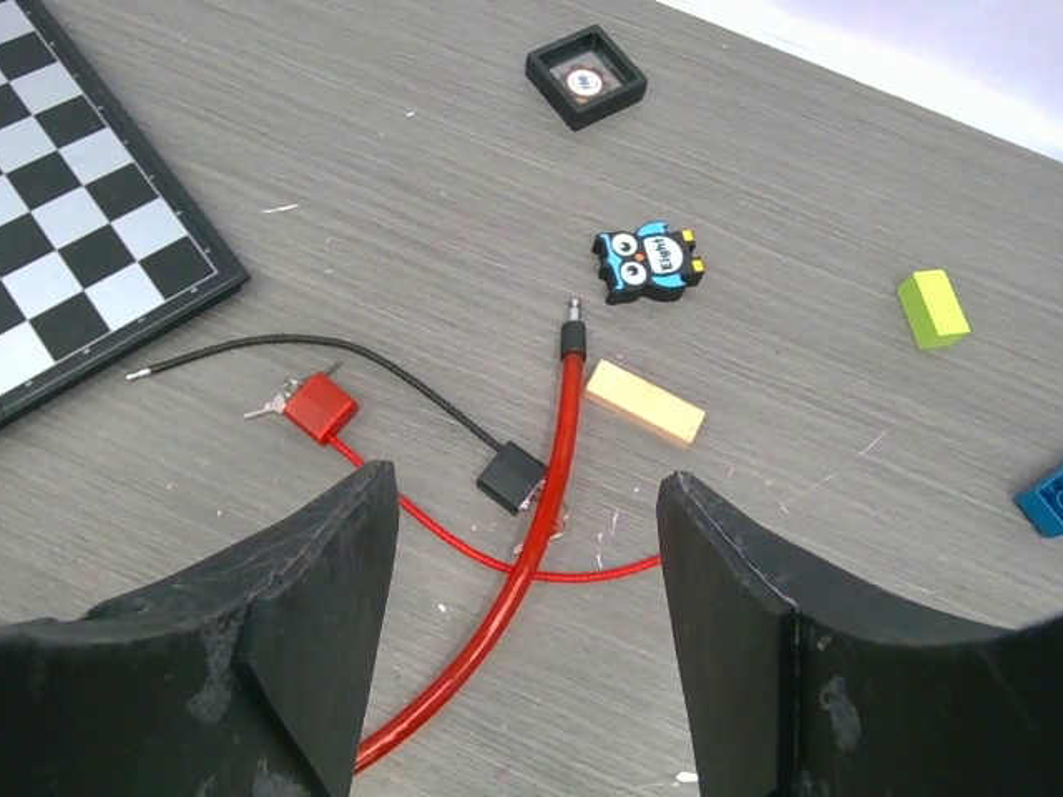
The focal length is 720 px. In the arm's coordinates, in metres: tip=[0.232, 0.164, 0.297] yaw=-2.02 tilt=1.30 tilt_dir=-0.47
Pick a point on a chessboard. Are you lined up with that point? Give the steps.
Chessboard: at (30, 253)
Going straight down, the gripper lands at: (500, 627)
Offset right in the picture: about -0.298 m
Offset up in the picture: about 0.218 m
Picture right, in the arm's axes = (cos(yaw), sin(yaw)) = (cos(-2.02), sin(-2.02)) = (-0.434, -0.901)
Picture up, in the arm's axes = (-sin(yaw), cos(yaw)) = (0.901, -0.434)
Move = offset right * picture right + offset up * picture up = -0.298 * (-0.434, -0.901) + 0.218 * (0.901, -0.434) = (0.326, 0.174) m
Target = tip + move = (0.232, 0.164) + (0.326, 0.174) = (0.558, 0.338) m
Distance to move = sqrt(0.326^2 + 0.174^2) = 0.370 m
Lined up (within 0.02 m)? 0.370 >= 0.02, so no
